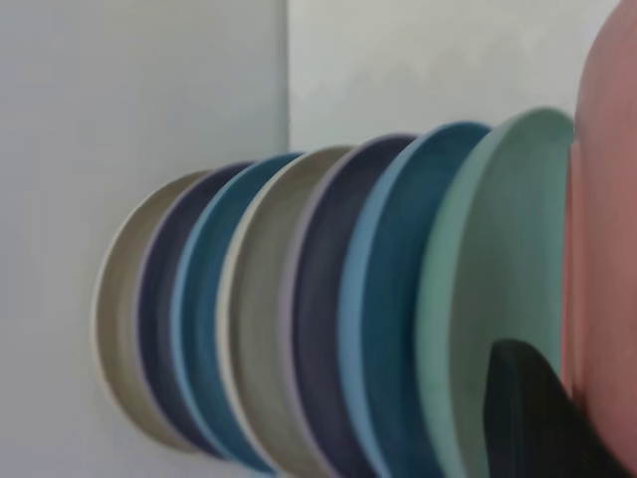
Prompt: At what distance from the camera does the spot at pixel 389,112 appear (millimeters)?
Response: The camera is 429 millimeters from the spot at pixel 389,112.

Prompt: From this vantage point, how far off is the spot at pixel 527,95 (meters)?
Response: That's 0.349 meters.

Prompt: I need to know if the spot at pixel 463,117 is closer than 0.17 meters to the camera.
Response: no

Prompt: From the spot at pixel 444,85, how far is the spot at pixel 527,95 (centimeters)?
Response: Somewhere around 6.1 centimeters.

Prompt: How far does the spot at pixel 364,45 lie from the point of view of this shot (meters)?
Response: I'd say 0.449 meters.

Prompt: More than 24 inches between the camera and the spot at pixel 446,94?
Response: no

